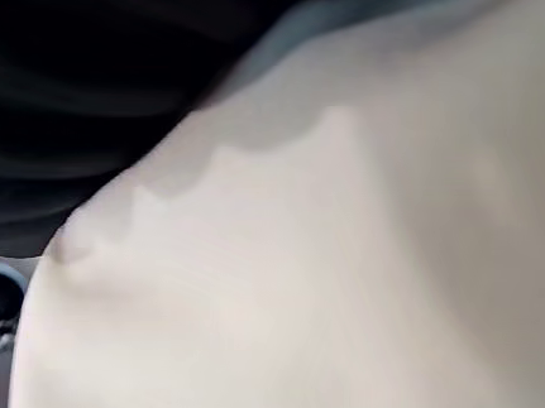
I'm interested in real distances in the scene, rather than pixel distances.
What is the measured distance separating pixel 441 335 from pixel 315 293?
0.020 metres

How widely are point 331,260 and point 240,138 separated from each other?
2.7 cm

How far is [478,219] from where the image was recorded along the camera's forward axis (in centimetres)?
6.3

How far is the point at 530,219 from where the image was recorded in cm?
6.4

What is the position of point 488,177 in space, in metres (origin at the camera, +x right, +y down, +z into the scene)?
(0.034, -0.004, 0.064)

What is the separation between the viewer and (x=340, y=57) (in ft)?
0.224

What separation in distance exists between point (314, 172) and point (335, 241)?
0.48 inches

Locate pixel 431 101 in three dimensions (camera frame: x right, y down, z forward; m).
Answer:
(0.025, -0.016, 0.064)

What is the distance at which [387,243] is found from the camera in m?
0.062

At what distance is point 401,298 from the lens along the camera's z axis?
0.203 ft

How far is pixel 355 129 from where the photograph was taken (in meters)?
0.064

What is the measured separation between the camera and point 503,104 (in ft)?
0.210

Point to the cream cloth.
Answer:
[290, 346]

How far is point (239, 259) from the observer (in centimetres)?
6.9

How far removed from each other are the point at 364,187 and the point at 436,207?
11 millimetres
